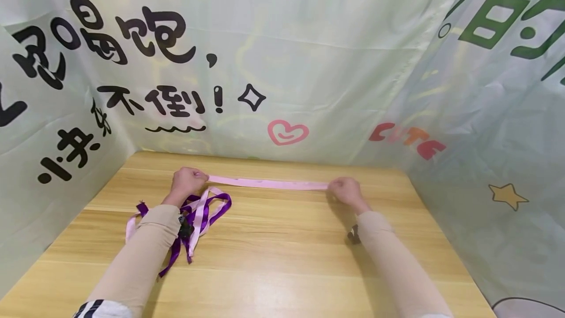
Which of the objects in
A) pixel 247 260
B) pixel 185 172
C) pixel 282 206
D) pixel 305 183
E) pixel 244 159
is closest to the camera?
pixel 247 260

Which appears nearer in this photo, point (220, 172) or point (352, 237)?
point (352, 237)

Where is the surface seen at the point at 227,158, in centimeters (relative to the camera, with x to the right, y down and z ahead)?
(-19.1, -0.2, 77.4)

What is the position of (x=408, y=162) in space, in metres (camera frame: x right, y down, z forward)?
(0.461, 0.016, 0.734)

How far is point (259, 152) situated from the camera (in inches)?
28.44

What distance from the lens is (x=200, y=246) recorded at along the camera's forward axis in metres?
0.503

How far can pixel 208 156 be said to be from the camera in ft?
2.508

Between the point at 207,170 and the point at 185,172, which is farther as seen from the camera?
the point at 207,170

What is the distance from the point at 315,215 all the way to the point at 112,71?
2.187 feet

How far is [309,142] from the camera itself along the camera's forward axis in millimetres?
667

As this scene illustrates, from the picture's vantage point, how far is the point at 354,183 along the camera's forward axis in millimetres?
569

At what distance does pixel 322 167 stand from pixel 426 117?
364mm

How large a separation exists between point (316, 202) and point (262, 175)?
0.220 meters

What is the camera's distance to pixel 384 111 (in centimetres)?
57.5

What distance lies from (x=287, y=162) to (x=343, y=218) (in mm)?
302

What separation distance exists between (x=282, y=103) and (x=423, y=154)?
1.650 feet

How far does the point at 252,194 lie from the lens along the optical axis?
0.633 m

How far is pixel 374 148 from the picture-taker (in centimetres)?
69.7

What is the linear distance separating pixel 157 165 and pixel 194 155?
124 mm

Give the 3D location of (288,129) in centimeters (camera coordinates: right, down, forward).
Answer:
(2.9, -9.7, 60.8)

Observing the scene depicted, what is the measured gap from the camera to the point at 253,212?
0.589m

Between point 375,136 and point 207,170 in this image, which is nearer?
point 375,136

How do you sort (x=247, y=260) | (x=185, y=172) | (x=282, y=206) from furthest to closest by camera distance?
(x=282, y=206), (x=185, y=172), (x=247, y=260)
